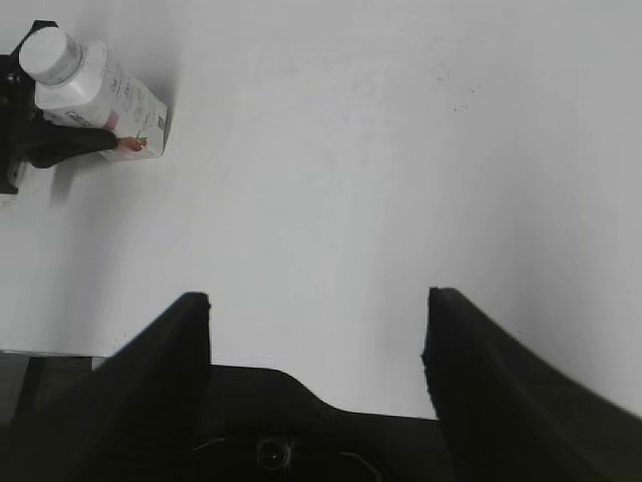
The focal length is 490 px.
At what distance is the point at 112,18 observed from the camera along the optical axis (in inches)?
20.65

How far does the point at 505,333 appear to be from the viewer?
0.10 metres

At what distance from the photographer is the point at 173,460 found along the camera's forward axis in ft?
0.31

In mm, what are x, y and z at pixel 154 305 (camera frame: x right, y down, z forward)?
(-137, 67, 400)

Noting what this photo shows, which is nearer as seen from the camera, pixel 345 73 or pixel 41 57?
pixel 41 57

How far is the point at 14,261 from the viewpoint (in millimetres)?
449

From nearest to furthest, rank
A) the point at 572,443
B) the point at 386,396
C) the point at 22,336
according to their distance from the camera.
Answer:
the point at 572,443
the point at 386,396
the point at 22,336

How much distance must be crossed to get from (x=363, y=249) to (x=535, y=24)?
235 mm

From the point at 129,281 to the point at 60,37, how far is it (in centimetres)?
19.2

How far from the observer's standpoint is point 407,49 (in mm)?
430

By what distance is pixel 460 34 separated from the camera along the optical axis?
42.3 cm

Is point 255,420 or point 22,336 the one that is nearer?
point 255,420

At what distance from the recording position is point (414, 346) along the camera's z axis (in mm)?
343

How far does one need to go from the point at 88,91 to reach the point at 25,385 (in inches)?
9.60

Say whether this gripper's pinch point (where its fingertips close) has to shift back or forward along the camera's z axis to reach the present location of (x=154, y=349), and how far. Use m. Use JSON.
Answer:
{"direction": "back", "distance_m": 0.032}

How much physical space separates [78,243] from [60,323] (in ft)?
0.23

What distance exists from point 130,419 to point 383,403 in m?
0.29

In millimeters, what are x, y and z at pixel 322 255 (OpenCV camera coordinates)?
(-1, 26, 381)

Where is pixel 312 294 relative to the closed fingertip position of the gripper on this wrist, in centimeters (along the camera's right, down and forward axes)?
(-0.7, 2.9, 25.1)

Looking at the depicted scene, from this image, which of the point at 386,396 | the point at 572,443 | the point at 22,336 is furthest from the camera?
the point at 22,336

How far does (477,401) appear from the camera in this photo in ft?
0.29

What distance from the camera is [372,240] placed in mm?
376

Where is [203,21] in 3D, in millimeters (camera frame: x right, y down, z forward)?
(-120, -201, 495)

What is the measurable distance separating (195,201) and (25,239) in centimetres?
16.8

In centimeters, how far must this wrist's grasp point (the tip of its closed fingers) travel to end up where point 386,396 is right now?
23.9

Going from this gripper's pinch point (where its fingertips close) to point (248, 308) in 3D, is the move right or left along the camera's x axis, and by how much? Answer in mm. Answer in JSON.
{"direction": "left", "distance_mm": 57}

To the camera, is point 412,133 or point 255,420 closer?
point 255,420
